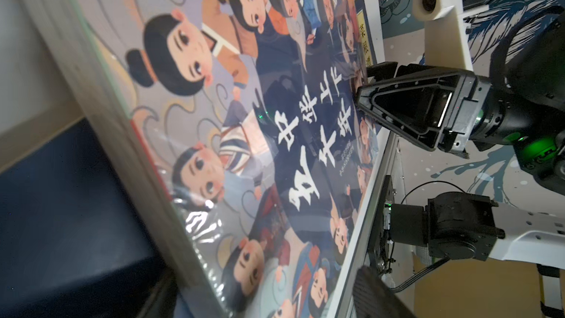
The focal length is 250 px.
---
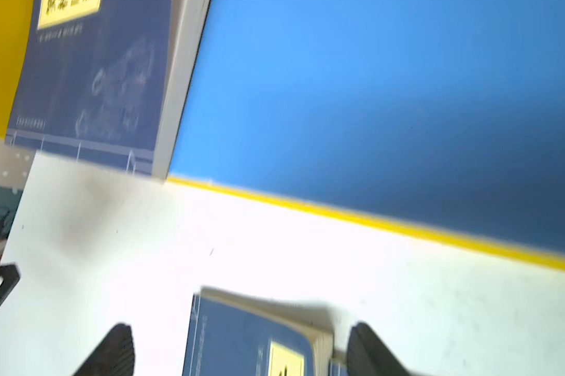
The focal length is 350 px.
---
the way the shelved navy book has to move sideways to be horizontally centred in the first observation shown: right.
